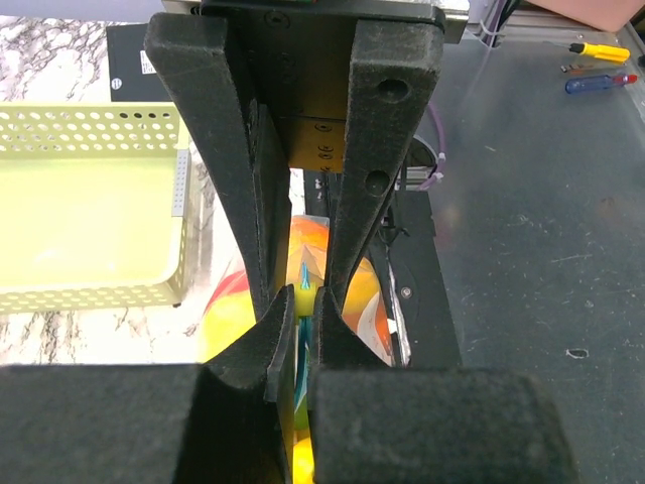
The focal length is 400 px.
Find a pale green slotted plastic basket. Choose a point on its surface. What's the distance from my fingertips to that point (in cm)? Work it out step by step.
Where the fingertips would meet: pixel (307, 297), depth ≈ 14.9 cm
Pale green slotted plastic basket: pixel (95, 175), depth ≈ 46.7 cm
Ahead = object depth - fingertip depth = 46.7 - 14.9 = 31.8 cm
Right of the fingertips ≈ -26.9 cm
Down from the fingertips ≈ -10.3 cm
Total distance = sqrt(ahead^2 + right^2 + down^2) = sqrt(31.8^2 + (-26.9)^2 + (-10.3)^2) = 42.9 cm
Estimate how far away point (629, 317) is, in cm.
45.7
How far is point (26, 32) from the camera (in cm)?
56.7
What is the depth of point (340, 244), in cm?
13.9
